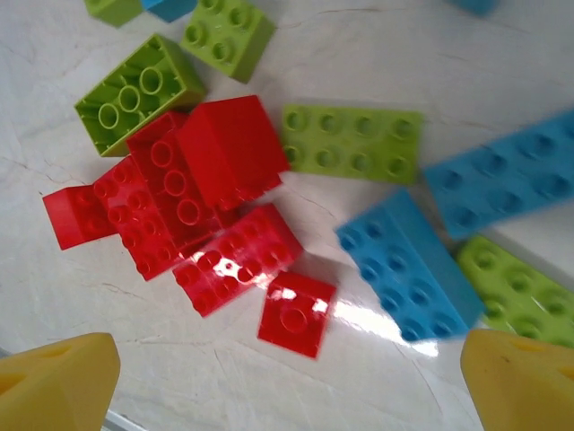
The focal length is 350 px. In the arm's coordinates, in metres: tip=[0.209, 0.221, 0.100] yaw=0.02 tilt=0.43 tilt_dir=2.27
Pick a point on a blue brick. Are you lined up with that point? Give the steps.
Blue brick: pixel (421, 287)
Where the gripper would land: (337, 262)
Offset right in the image: about 0.038 m
Offset up in the image: about -0.001 m
Image right, in the arm's axes = (cos(yaw), sin(yaw)) = (cos(0.02), sin(0.02)) = (1.000, 0.020)
Image up, in the arm's axes = (-sin(yaw), cos(yaw)) = (-0.020, 1.000)
Move = offset right * image right + offset up * image up = 0.038 * (1.000, 0.020) + (-0.001) * (-0.020, 1.000) = (0.038, 0.000) m
New position = tip + move = (0.209, 0.221) + (0.038, 0.000) = (0.247, 0.221) m
Length of the move = sqrt(0.038^2 + 0.000^2) = 0.038 m
Lined up (within 0.02 m)? 0.038 >= 0.02, so no
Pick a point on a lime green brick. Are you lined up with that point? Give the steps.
Lime green brick: pixel (350, 143)
Where the gripper would land: (337, 262)
Offset right in the image: about 0.007 m
Offset up in the image: about 0.059 m
Image right, in the arm's axes = (cos(yaw), sin(yaw)) = (cos(0.02), sin(0.02)) = (1.000, 0.020)
Image up, in the arm's axes = (-sin(yaw), cos(yaw)) = (-0.020, 1.000)
Move = offset right * image right + offset up * image up = 0.007 * (1.000, 0.020) + 0.059 * (-0.020, 1.000) = (0.006, 0.059) m
New position = tip + move = (0.209, 0.221) + (0.006, 0.059) = (0.215, 0.280) m
Length of the move = sqrt(0.006^2 + 0.059^2) = 0.059 m
Lined up (within 0.02 m)? 0.059 >= 0.02, so no
